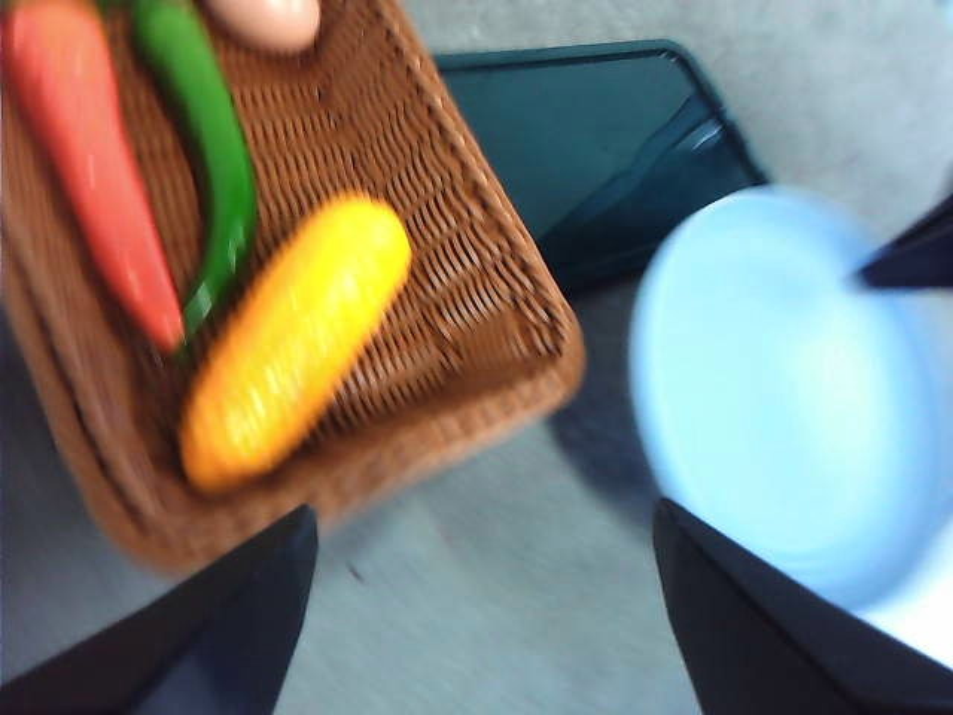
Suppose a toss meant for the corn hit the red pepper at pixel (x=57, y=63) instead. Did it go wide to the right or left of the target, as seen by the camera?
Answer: left
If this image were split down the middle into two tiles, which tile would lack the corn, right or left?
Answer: right
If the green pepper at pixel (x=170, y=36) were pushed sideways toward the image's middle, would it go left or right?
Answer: right
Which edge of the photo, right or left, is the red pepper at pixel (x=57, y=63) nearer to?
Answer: left
